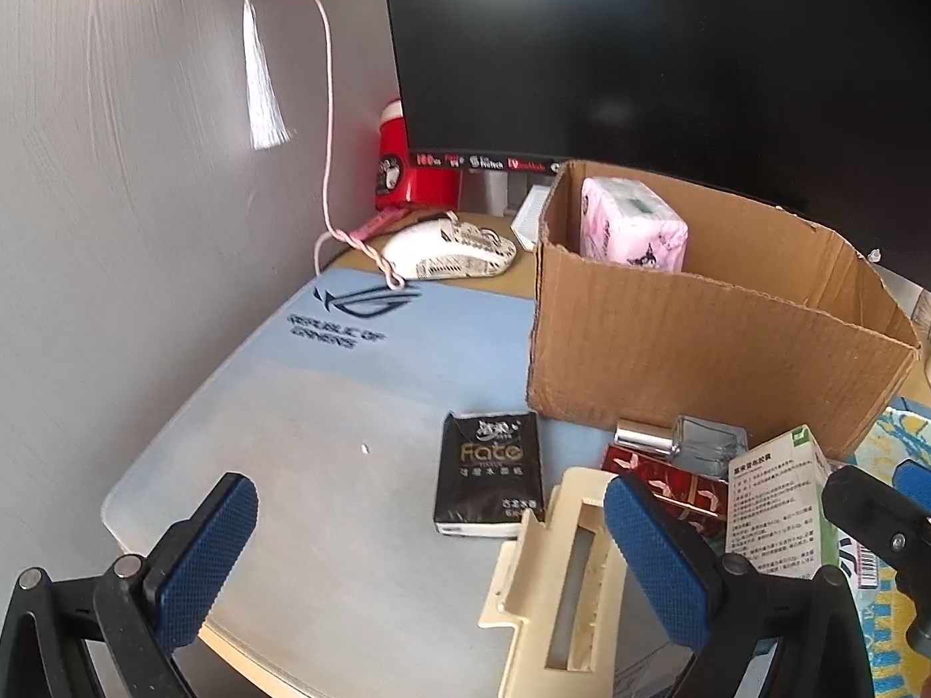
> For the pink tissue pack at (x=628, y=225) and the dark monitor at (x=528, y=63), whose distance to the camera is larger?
The dark monitor
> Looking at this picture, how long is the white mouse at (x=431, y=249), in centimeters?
11.6cm
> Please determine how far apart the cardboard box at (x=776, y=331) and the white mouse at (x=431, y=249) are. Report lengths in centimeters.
26.2cm
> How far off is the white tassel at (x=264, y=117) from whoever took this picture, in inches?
10.6in
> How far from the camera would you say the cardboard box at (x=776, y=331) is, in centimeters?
12.8cm
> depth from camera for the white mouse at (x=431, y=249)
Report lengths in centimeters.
33.2cm
